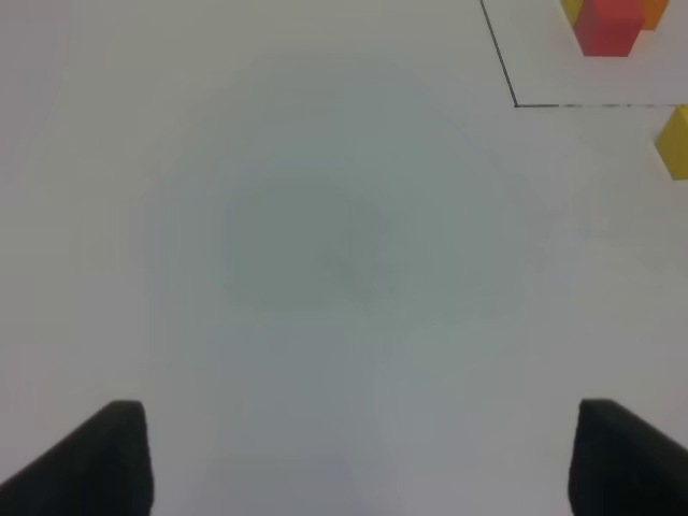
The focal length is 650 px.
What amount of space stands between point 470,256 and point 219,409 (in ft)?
0.60

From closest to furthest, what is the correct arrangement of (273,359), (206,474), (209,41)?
(206,474) < (273,359) < (209,41)

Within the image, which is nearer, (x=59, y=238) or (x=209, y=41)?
(x=59, y=238)

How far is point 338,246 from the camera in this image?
0.42m

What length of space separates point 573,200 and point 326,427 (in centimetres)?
23.7

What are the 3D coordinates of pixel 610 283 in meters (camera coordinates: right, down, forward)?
(0.164, 0.013, 0.414)

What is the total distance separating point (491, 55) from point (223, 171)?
25.0cm

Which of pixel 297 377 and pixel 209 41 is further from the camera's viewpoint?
pixel 209 41

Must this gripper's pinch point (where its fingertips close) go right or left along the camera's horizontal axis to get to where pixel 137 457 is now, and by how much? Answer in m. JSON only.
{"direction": "left", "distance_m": 0.038}

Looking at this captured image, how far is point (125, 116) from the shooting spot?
473mm

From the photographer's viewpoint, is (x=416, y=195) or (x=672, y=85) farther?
(x=672, y=85)

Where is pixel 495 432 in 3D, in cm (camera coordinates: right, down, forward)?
(7.7, 9.1, 35.0)

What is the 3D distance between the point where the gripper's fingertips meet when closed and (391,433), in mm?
231

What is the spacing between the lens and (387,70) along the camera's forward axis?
52.3cm

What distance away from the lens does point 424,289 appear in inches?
15.79

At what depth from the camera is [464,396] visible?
1.184ft

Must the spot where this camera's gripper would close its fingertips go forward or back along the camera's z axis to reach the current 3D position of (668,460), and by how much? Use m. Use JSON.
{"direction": "back", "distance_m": 0.027}

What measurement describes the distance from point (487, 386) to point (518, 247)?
10.4 centimetres

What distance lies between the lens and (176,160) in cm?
45.1

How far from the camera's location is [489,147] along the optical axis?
479 mm

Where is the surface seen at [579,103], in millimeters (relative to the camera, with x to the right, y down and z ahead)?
(180, -124, 514)

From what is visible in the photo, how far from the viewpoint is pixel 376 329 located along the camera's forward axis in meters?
0.38

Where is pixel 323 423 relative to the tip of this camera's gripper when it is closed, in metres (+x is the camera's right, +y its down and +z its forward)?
(-0.018, 0.055, 0.223)

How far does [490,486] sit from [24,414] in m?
0.24

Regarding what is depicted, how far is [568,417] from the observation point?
0.36m

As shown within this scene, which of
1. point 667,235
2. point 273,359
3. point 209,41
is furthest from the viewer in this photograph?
point 209,41

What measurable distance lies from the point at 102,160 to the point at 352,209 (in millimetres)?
173
